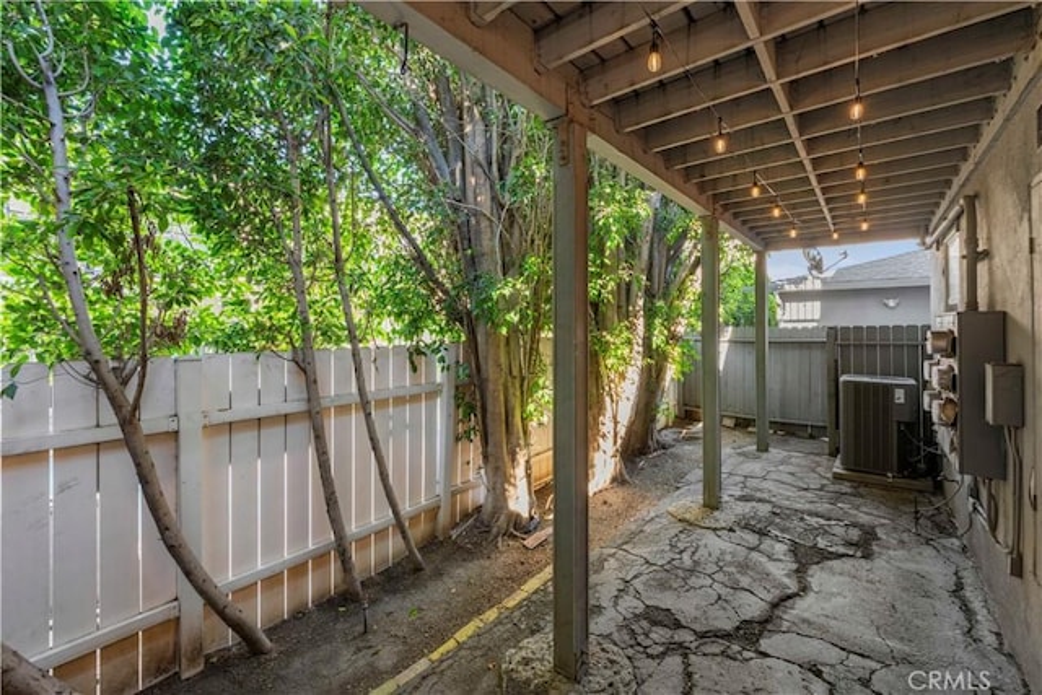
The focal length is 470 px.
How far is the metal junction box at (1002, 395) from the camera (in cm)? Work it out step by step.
Edge pixels: (1004, 363), (1004, 427)
Actual span ≈ 29.8 cm
Span in the image = 427 − 363 = 64 px
Distance from the camera = focal length × actual span ÷ span in the image = 470 × 29.8 ÷ 64 = 218.8 cm
